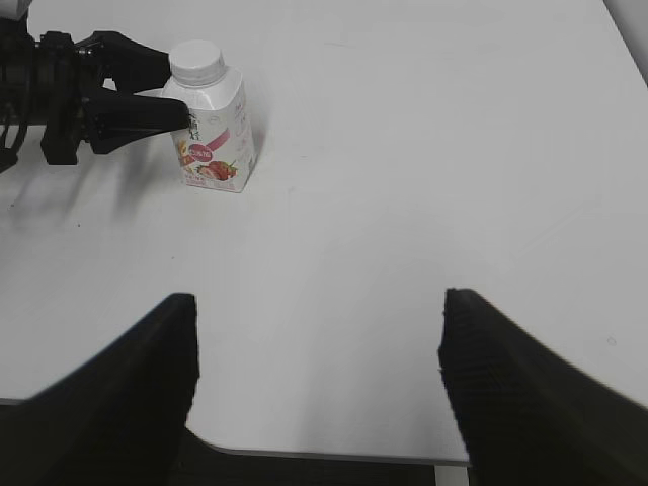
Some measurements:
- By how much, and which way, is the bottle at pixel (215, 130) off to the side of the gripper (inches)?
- Estimate: 3.0 inches to the left.
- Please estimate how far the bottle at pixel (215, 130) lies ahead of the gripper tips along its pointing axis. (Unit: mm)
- 281 millimetres or so.
